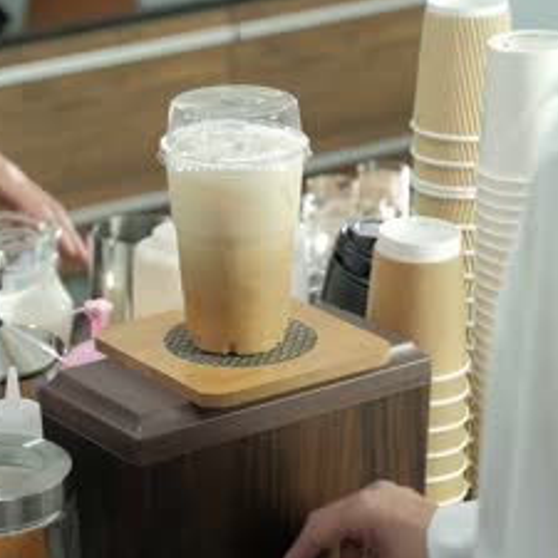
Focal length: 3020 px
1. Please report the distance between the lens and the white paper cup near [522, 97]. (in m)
2.057 meters
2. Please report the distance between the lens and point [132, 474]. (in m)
1.885 meters
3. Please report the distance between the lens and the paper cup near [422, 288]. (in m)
2.034 meters
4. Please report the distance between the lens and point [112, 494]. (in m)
1.906 meters
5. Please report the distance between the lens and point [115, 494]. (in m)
1.904 meters
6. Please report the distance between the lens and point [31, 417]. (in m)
2.011 meters
